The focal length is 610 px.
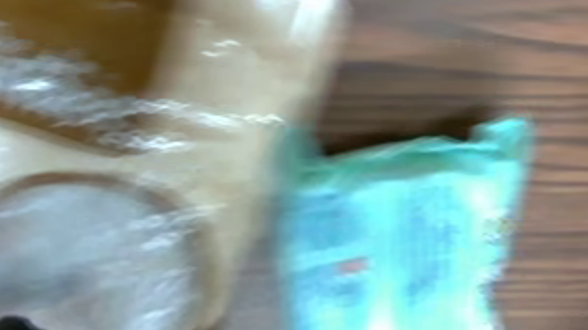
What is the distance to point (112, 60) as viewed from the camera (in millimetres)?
162

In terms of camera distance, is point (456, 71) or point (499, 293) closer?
point (456, 71)

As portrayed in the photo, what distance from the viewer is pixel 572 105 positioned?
18.7cm

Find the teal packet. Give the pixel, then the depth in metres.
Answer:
[400, 275], 0.178 metres

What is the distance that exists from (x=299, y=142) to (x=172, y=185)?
0.04 m

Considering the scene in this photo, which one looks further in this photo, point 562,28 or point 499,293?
point 499,293

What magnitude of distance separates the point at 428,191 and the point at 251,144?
52 mm

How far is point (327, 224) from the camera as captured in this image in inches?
6.70

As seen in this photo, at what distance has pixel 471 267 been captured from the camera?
0.17 m

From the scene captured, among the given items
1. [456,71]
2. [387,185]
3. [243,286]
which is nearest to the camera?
[387,185]

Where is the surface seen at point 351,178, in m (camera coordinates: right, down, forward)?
(0.016, 0.003, 0.166)

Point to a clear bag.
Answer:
[25,155]

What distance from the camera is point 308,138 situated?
0.19 metres

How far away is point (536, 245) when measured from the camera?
0.672 feet

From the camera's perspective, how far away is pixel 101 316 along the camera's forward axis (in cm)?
18.4

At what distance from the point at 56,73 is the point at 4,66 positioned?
1.3 centimetres

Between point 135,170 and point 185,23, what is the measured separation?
1.70 inches

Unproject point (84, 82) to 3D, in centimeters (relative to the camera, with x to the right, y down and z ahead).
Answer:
(-5.5, -2.2, 16.1)

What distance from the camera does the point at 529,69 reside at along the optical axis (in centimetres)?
18.3
